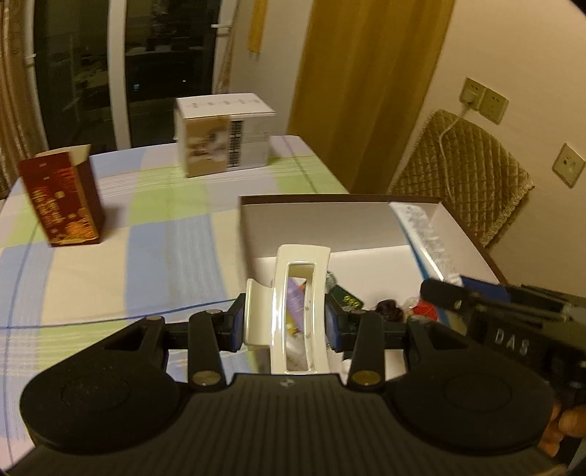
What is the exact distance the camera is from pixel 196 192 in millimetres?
510

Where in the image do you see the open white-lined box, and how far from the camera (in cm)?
(330, 223), 40.3 cm

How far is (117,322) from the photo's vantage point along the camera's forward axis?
30.1 cm

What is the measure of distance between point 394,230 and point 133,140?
187.4 cm

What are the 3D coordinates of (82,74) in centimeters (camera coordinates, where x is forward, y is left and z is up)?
(118.6, 135.5, 105.3)

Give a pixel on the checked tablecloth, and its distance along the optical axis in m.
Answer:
[147,234], 0.415 m

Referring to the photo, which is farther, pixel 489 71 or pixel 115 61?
pixel 115 61

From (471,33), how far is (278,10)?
64.3 centimetres

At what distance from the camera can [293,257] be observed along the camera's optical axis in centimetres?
15.8

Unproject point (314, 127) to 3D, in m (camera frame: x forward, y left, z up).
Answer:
(0.773, -0.083, 0.318)

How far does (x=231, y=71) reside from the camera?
1222mm

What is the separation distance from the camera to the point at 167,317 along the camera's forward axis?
32.5 cm

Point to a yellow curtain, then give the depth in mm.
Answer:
(366, 88), 728 mm

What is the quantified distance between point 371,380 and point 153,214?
0.48m

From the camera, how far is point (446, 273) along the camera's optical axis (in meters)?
0.18

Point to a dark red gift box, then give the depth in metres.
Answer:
(60, 200), 0.300 metres

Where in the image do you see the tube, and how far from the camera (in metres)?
[421,234], 0.202 metres

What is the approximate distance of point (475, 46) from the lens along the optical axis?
0.56 meters

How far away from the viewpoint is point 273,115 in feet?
1.72

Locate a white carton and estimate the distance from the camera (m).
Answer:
(223, 136), 0.508 m

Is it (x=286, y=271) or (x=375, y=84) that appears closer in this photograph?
(x=286, y=271)

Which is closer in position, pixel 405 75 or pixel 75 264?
pixel 75 264

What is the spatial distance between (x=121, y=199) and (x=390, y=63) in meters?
0.82
